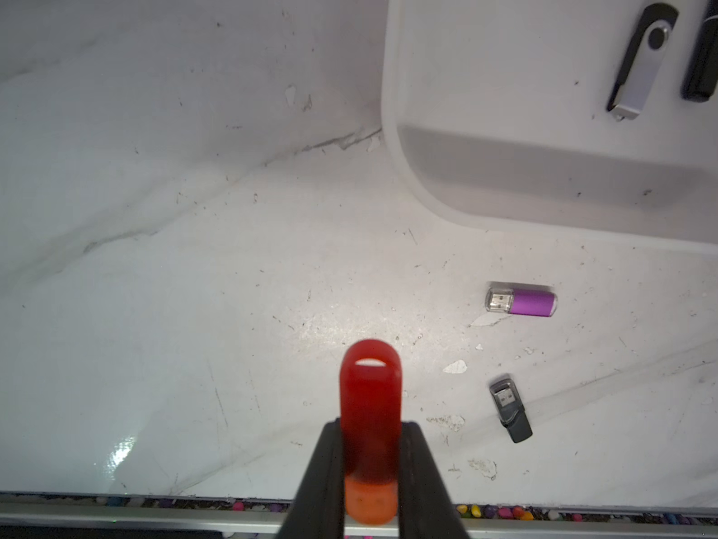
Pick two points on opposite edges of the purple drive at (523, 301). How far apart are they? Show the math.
Real size ≈ 5.1 cm
Opposite edges: (486, 299), (556, 304)
Size in pixels = √((556 - 486)² + (304 - 299)²) = 70 px
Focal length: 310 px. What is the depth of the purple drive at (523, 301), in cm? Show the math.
Depth = focal length × real size / size in pixels = 310 × 5.1 / 70 = 22.6 cm
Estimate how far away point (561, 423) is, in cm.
25.6
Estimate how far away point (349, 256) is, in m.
0.208
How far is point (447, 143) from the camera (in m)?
0.192
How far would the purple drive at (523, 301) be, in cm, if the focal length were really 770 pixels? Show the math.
Depth = focal length × real size / size in pixels = 770 × 5.1 / 70 = 56.1 cm
